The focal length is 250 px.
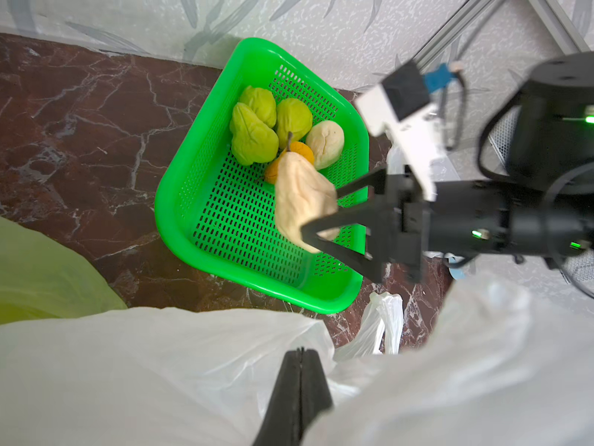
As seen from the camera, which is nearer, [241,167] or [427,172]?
[427,172]

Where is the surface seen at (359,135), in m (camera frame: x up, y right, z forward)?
(0.156, 0.121, 0.476)

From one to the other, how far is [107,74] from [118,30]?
0.080 metres

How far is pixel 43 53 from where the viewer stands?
12.82 inches

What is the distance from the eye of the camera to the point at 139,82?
0.380 metres

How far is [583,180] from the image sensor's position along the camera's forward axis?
0.145 metres

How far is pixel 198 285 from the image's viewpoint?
0.325 metres

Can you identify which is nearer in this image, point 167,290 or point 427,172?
point 427,172

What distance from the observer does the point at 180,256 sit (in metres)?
0.237

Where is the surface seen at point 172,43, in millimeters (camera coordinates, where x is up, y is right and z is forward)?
(286, -211, 428)

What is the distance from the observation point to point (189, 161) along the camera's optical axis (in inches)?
10.80

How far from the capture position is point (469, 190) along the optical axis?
0.192 metres

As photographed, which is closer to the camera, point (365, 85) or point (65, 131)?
point (65, 131)

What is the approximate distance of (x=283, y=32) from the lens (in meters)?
0.493

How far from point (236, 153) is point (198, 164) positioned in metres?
0.084

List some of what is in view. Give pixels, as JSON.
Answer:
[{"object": "yellow-green bag", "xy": [4, 270]}]

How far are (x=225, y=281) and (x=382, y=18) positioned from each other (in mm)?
619

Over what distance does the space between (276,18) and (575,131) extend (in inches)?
19.27
